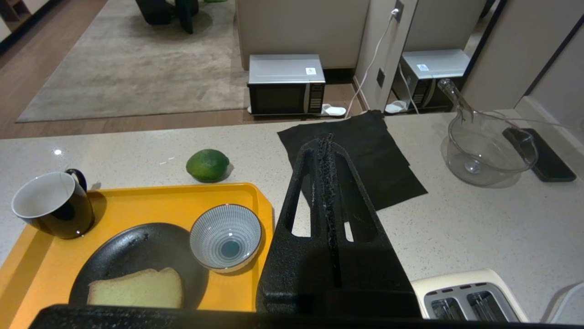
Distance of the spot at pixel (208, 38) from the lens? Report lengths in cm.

267.7cm

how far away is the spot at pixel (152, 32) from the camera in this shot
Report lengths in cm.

273.0cm

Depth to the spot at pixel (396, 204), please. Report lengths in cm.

58.9cm

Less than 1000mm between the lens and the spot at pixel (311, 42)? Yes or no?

no

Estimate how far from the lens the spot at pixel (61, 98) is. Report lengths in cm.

205.1cm

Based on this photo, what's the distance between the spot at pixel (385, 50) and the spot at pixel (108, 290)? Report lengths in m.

1.726m

